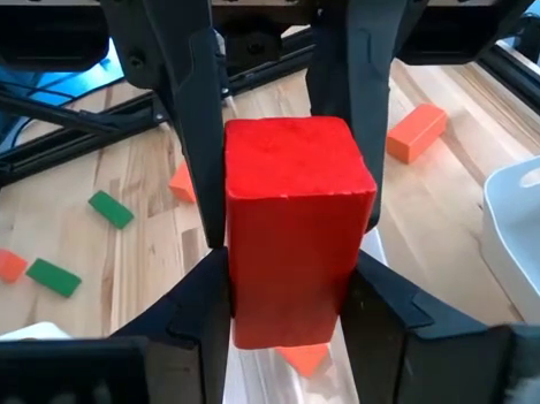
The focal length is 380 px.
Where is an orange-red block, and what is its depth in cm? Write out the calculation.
Position in the image: (181, 187)
Edges: (176, 169), (184, 200)
Span in pixels = √((184 − 176)² + (200 − 169)²) = 32 px
True span ≈ 4.0 cm
Depth = focal length × true span / span in pixels = 380 × 4.0 / 32 = 47.5 cm
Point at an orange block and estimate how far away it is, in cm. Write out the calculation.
Position in the image: (416, 132)
Edges: (393, 155), (439, 108)
Span in pixels = √((439 − 393)² + (155 − 108)²) = 66 px
True span ≈ 6.9 cm
Depth = focal length × true span / span in pixels = 380 × 6.9 / 66 = 39.7 cm
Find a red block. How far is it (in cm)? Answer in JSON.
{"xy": [301, 187], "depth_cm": 7.5}
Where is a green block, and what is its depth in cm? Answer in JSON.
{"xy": [47, 273], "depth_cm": 45.0}
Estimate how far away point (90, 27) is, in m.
0.13
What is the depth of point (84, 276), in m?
0.44
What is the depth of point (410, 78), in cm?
47.8
